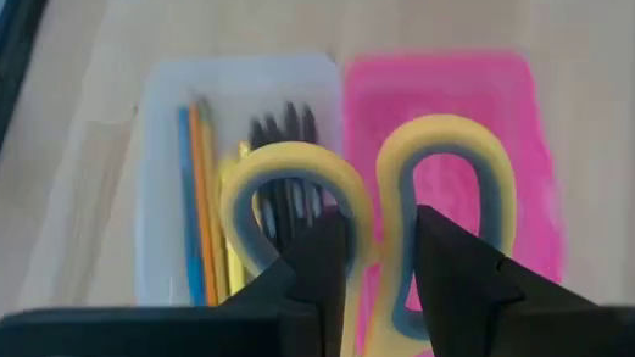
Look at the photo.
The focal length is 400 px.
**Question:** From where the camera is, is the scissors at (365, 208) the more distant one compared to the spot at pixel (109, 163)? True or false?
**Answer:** false

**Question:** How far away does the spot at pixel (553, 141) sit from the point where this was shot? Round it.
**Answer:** The depth is 29 centimetres.

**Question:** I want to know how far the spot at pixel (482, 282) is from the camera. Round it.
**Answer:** It's roughly 6 centimetres from the lens.

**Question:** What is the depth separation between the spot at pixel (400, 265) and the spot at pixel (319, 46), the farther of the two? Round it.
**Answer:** 20 centimetres more distance.

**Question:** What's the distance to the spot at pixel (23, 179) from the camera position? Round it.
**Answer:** I'd say 30 centimetres.

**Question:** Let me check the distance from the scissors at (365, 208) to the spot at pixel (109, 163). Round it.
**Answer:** About 26 centimetres apart.

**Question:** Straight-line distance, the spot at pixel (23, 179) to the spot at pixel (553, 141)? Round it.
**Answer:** Just about 40 centimetres.

